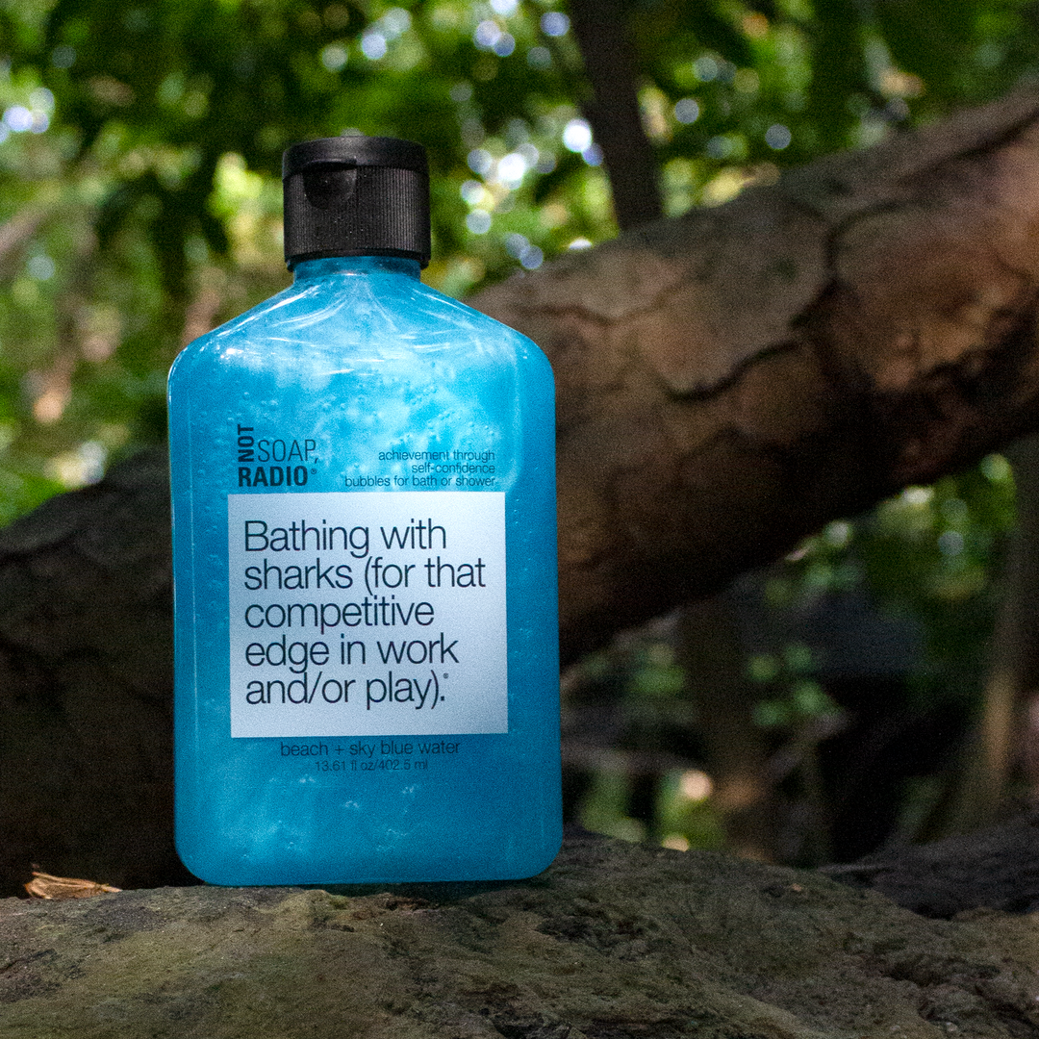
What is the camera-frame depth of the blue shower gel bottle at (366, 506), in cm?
64.4
